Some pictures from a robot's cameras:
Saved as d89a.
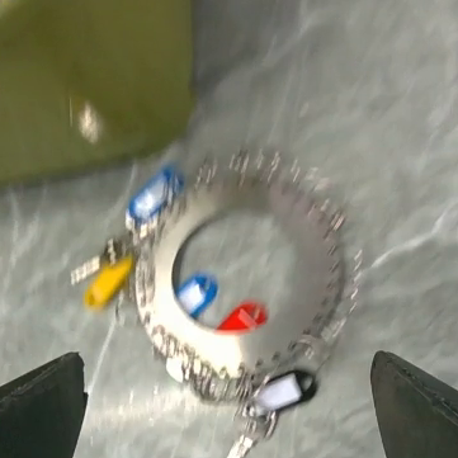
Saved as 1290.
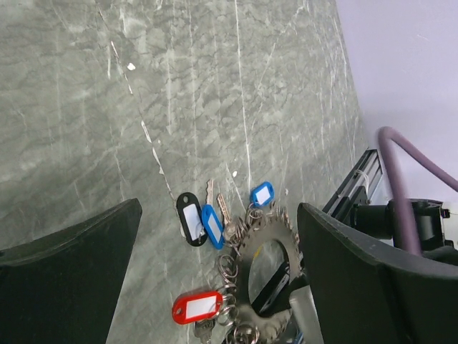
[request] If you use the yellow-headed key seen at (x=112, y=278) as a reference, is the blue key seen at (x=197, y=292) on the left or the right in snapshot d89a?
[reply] Right.
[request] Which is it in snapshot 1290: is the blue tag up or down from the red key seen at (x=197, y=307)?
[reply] Up.
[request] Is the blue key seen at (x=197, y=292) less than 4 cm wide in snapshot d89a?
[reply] Yes.
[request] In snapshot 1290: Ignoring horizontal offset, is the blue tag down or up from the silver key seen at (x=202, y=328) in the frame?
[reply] Up.
